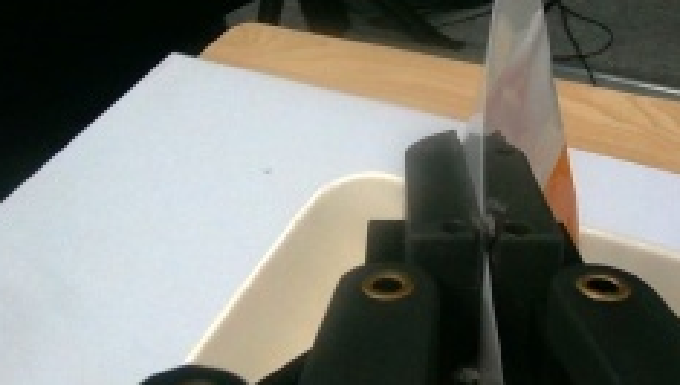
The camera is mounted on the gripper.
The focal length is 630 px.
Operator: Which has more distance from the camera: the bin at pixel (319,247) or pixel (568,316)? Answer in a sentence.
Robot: In terms of distance to the camera, between pixel (568,316) and the bin at pixel (319,247) the larger belongs to the bin at pixel (319,247).
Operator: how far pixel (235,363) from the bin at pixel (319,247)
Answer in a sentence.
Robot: distance from pixel (235,363) to the bin at pixel (319,247) is roughly 5.7 cm
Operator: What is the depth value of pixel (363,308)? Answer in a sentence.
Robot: From the lens, pixel (363,308) is about 7.0 cm away.
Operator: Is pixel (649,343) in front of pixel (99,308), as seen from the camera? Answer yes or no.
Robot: yes
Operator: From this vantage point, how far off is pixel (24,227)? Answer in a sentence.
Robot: Relative to the camera, pixel (24,227) sits at a depth of 45.5 cm.
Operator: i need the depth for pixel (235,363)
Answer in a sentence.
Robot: In camera coordinates, pixel (235,363) has a depth of 23.8 cm.
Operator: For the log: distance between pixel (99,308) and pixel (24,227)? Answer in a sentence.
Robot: The Euclidean distance from pixel (99,308) to pixel (24,227) measures 11.3 cm.
